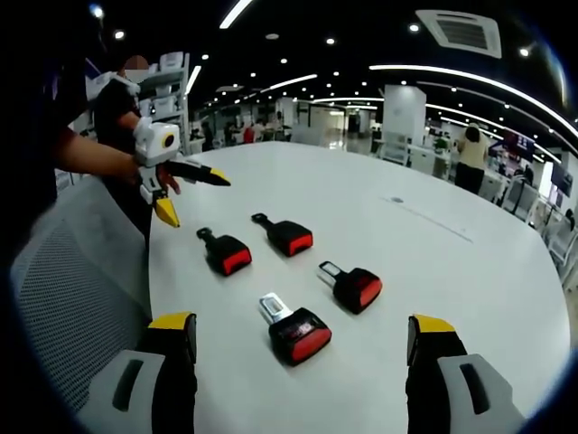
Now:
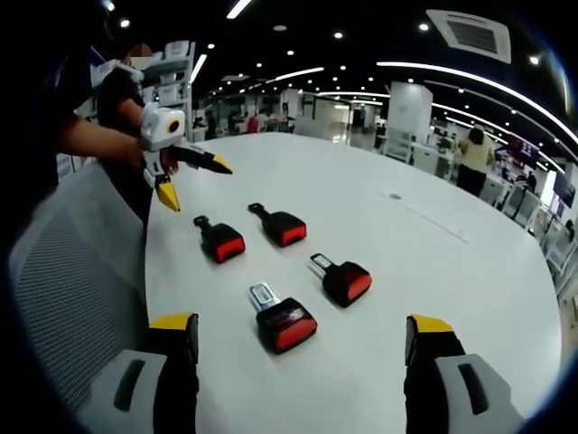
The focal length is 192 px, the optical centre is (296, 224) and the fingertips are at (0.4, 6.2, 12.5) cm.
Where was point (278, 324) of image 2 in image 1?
[293, 335]
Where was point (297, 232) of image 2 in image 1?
[303, 241]
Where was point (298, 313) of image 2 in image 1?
[312, 323]
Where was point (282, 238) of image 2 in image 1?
[288, 247]
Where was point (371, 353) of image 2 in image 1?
[386, 359]
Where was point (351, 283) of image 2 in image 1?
[362, 289]
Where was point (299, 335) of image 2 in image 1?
[314, 346]
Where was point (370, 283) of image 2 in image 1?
[381, 288]
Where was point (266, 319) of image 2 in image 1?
[280, 332]
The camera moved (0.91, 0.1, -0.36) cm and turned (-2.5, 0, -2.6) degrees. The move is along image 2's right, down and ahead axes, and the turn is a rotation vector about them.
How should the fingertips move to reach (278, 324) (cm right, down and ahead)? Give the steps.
Match in image 1: (293, 335)
Lens distortion: large, but it has little effect on this depth
Without the rotation = (293, 335) rotated by (2.5, 0, 2.6) degrees = (288, 324)
Shift in x = 288 - 278 = 10 px
Pixels from centre = 288 - 296 = -8 px
Depth = (focal length × move right - pixels from centre × move ahead) / shift = (192 × 0.91 - (-8) × (-0.36)) / 10 = (174.72 - 2.88) / 10 = 171.84 / 10 = 17.2 cm
Right of the camera ≈ -1.7 cm
Down from the camera ≈ 9.9 cm
Offset = (right, down, depth) - fingertips = (-1.7, 9.9, 17.2) - (0.4, 6.2, 12.5) = (-2.1, 3.7, 4.7) cm
Is that point where the fingertips would close? no
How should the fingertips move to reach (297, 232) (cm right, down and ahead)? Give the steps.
Match in image 1: (303, 241)
Lens distortion: small
Without the rotation = (303, 241) rotated by (2.5, 0, 2.6) degrees = (302, 233)
Shift in x = 302 - 297 = 5 px, too small to triangulate
Depth ≈ 30.4 cm
Right of the camera = (x - centre x) × depth / focal length = (297 - 296) × 30.4 / 192 = 0.2 cm
Down from the camera = (y - centre y) × depth / focal length = (232 - 224) × 30.4 / 192 = 1.3 cm
Offset = (right, down, depth) - fingertips = (0.2, 1.3, 30.4) - (0.4, 6.2, 12.5) = (-0.2, -4.9, 17.9) cm
Is that point where the fingertips would close? no
